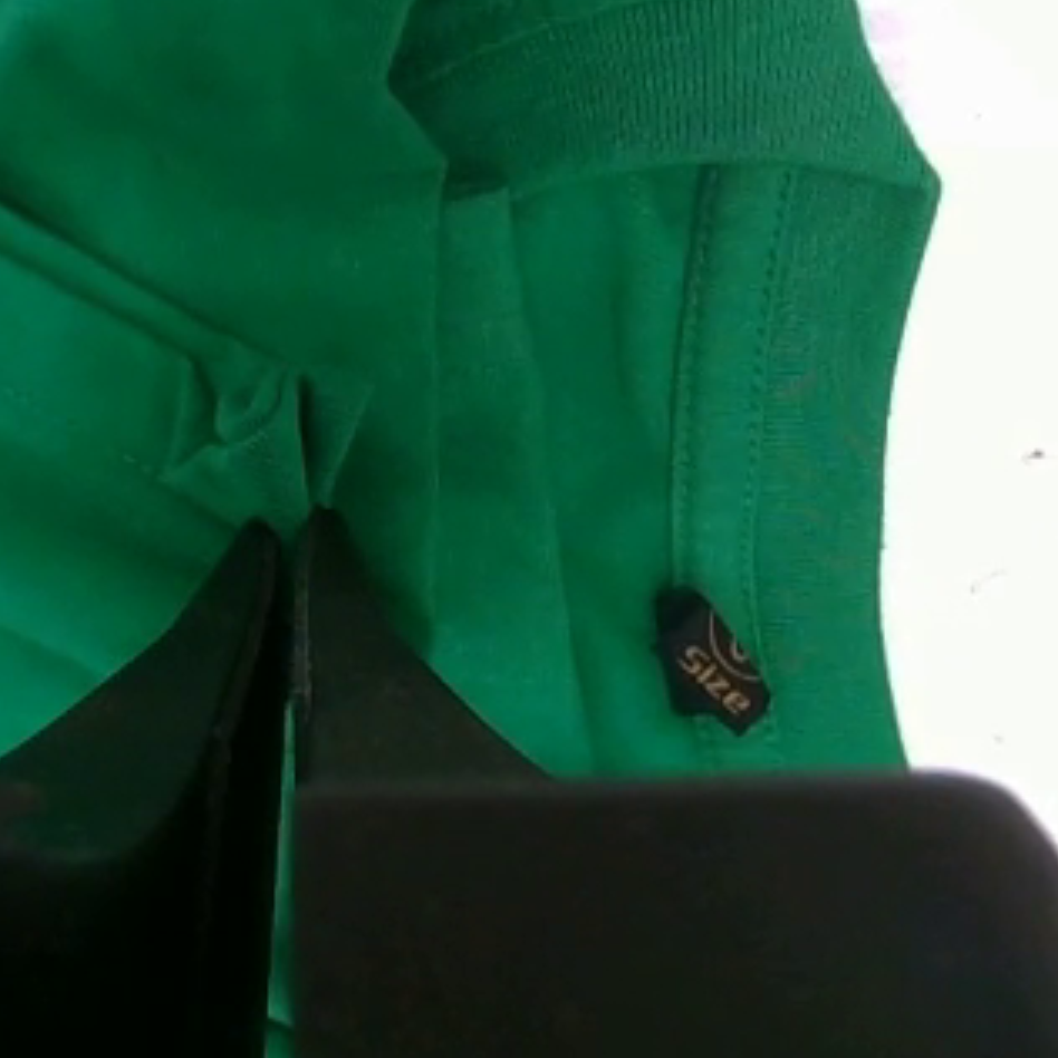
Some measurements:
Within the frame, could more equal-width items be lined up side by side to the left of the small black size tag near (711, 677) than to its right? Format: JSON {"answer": "yes"}
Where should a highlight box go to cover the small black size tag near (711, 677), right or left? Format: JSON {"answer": "right"}
